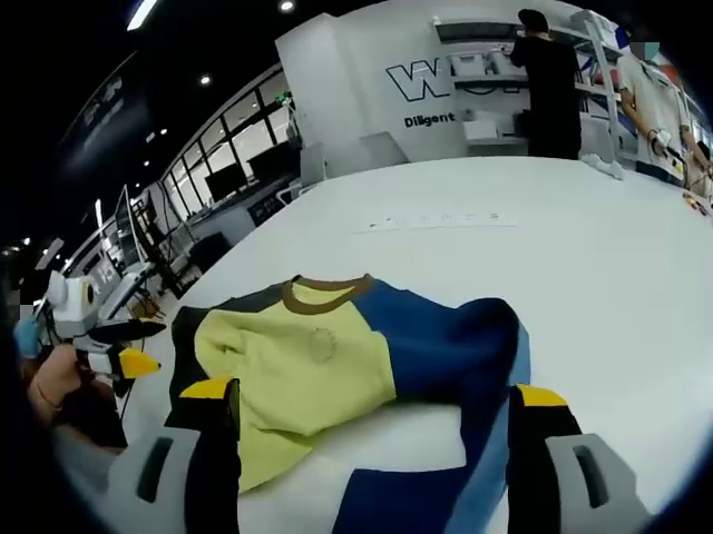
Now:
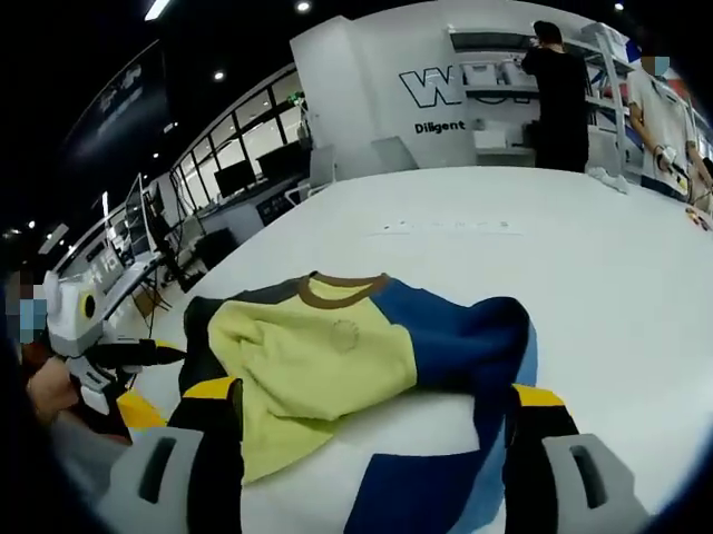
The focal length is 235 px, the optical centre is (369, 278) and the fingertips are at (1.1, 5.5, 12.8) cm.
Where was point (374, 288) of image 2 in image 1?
[357, 291]
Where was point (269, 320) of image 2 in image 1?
[251, 329]
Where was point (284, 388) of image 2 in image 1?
[264, 400]
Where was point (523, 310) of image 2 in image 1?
[511, 313]
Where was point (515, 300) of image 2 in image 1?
[503, 302]
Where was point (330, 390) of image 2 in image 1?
[309, 403]
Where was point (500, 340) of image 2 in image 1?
[488, 346]
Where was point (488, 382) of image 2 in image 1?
[477, 390]
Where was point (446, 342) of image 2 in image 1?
[427, 350]
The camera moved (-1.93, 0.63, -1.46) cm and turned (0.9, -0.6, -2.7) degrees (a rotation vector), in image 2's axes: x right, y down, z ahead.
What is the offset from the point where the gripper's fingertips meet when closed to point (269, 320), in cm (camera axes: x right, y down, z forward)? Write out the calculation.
Match in image 1: (251, 329)
Lens distortion: too large to triangulate
Estimated depth ≈ 27.5 cm
Right of the camera ≈ -12.6 cm
Down from the camera ≈ 5.4 cm
Offset = (right, down, depth) - fingertips = (-12.6, 5.4, 27.5) - (1.1, 5.5, 12.8) = (-13.7, -0.1, 14.7) cm
Would the fingertips close on that exact spot? no
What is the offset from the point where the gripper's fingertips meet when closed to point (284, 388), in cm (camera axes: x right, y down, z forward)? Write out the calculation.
Match in image 1: (264, 400)
Lens distortion: too large to triangulate
Estimated depth ≈ 18.9 cm
Right of the camera ≈ -7.7 cm
Down from the camera ≈ 10.1 cm
Offset = (right, down, depth) - fingertips = (-7.7, 10.1, 18.9) - (1.1, 5.5, 12.8) = (-8.8, 4.6, 6.1) cm
Would the fingertips close on that exact spot? no
